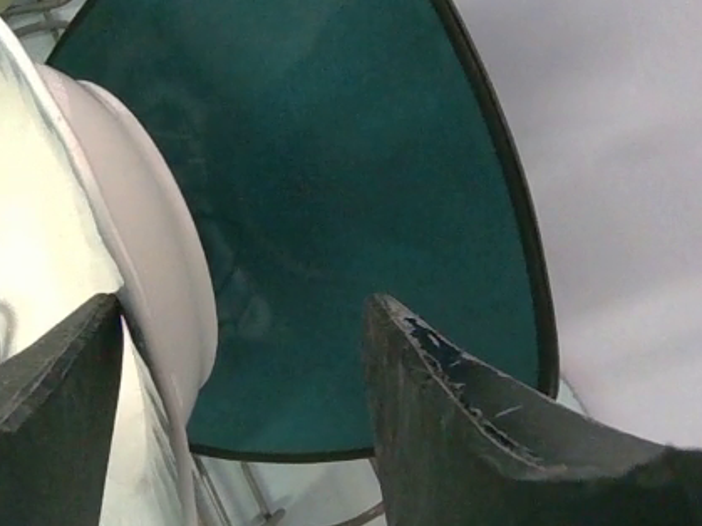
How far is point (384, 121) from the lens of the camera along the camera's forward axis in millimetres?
188

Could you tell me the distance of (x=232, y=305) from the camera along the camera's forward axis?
0.250 metres

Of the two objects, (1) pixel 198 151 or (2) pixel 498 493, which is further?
(1) pixel 198 151

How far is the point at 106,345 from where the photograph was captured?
128 millimetres

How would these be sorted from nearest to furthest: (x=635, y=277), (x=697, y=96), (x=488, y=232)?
(x=488, y=232) → (x=697, y=96) → (x=635, y=277)

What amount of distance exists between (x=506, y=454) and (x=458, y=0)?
13.13 inches

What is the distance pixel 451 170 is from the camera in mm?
182

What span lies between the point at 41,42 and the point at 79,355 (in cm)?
24.8

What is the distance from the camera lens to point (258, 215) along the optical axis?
0.226m

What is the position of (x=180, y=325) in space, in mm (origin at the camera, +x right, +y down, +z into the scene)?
(-35, 13, 146)

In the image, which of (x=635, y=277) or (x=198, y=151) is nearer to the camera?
(x=198, y=151)

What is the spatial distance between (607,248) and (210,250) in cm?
23.6

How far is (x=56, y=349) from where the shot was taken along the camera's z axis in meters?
0.105

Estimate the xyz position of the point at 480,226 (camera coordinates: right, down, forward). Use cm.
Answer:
(3.0, -0.9, 18.2)

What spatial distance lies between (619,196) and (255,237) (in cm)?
21.9

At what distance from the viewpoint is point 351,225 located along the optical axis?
20.5 centimetres

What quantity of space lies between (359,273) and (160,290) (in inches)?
3.13

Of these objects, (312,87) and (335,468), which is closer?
(312,87)

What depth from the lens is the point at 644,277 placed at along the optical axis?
0.395 metres

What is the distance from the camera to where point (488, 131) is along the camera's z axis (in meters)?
0.174

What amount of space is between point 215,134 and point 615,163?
0.221 meters

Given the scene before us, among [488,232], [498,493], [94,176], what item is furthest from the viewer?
[488,232]

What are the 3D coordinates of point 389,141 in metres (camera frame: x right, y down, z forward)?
(0.009, -0.032, 0.189)
